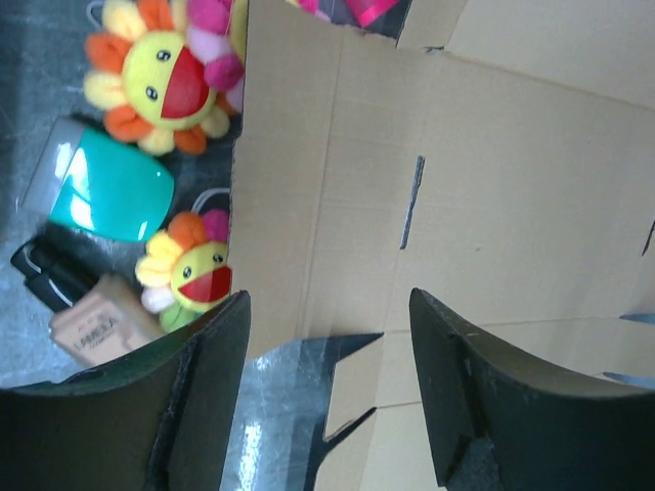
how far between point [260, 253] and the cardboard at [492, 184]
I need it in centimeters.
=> ~16.8 centimeters
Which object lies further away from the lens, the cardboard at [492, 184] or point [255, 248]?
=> the cardboard at [492, 184]
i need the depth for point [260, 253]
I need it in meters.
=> ~0.201 meters
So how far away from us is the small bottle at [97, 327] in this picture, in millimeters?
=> ~178 millimeters
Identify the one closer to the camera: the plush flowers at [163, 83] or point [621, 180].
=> the plush flowers at [163, 83]
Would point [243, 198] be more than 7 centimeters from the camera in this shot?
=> yes
